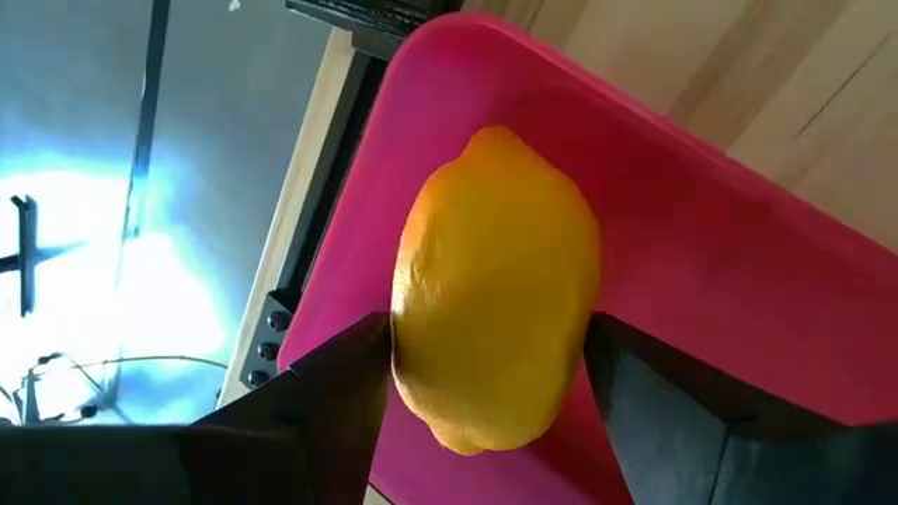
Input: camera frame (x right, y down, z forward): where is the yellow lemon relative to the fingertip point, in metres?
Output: (-0.002, -0.013, -0.020)
